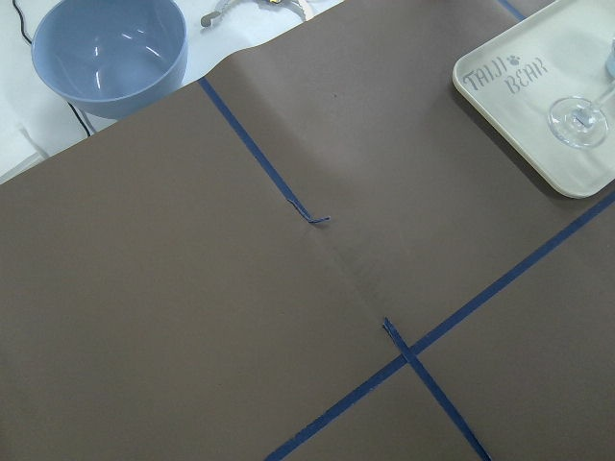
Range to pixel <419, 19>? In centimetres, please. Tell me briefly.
Looking through the camera, pixel <419, 19> is about 58.1 cm away.
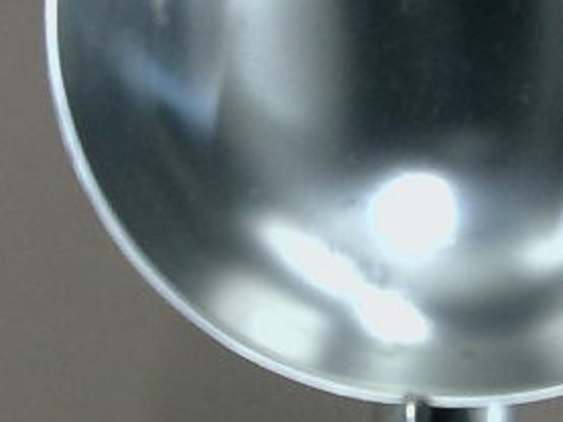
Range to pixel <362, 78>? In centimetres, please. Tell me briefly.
Looking through the camera, pixel <362, 78> is about 15.0 cm away.
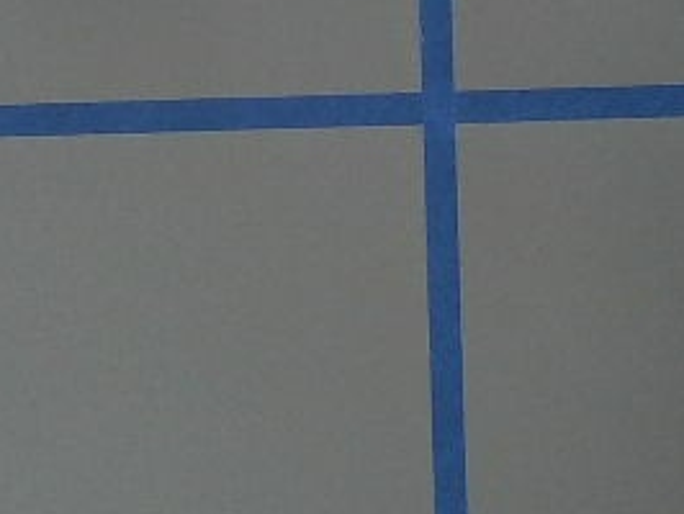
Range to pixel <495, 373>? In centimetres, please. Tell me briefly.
Looking through the camera, pixel <495, 373> is about 37.2 cm away.
